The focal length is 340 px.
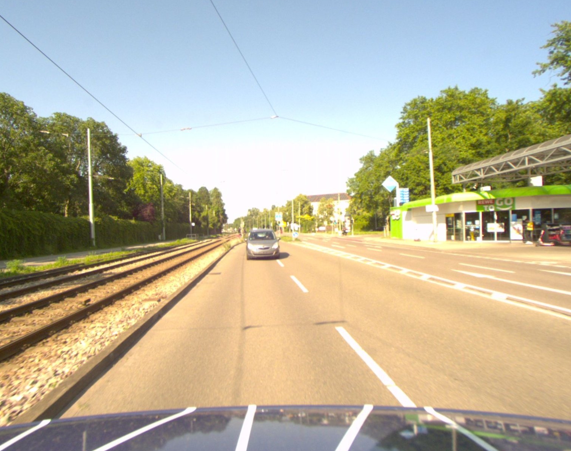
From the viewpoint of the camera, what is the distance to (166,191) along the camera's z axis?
59.4m

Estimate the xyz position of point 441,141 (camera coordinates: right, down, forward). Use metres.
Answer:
(23.60, -12.80, 56.06)

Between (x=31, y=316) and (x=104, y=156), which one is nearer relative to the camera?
(x=31, y=316)

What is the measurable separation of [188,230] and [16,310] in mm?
68779

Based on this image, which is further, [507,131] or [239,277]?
[507,131]

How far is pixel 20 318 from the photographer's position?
655cm

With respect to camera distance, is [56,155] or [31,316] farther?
[56,155]

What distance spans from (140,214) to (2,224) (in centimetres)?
3023

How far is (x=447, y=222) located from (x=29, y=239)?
32.3 meters

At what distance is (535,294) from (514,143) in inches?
1970

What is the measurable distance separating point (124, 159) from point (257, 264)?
36.9m

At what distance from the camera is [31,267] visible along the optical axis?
15131 mm

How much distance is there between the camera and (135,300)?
8.28 m

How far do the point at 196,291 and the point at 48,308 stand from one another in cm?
359

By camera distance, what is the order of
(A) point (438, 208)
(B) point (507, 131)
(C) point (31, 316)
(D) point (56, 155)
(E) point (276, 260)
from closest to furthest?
(C) point (31, 316)
(E) point (276, 260)
(A) point (438, 208)
(D) point (56, 155)
(B) point (507, 131)

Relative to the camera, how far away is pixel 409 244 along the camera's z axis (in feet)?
103

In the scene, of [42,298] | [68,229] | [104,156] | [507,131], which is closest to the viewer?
[42,298]

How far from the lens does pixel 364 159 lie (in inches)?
3231

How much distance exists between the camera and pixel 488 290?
8915 millimetres

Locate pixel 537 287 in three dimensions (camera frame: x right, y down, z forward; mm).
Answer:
(6390, 1604, 9479)

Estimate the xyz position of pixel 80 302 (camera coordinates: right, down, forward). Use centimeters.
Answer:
(-533, 198, 836)

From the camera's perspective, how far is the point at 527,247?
918 inches

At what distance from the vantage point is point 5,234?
17770 millimetres
